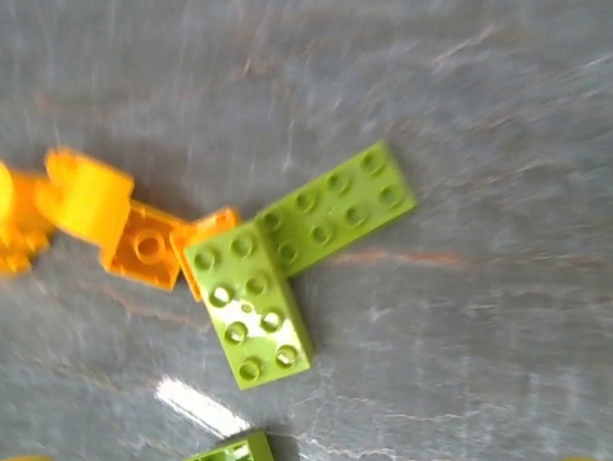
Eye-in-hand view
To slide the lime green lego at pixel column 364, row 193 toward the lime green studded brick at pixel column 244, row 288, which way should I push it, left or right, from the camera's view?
left

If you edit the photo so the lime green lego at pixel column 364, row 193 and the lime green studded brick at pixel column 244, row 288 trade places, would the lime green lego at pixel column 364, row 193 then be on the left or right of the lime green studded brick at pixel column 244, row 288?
left

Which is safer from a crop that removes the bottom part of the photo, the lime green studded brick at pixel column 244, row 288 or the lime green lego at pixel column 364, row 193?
the lime green lego

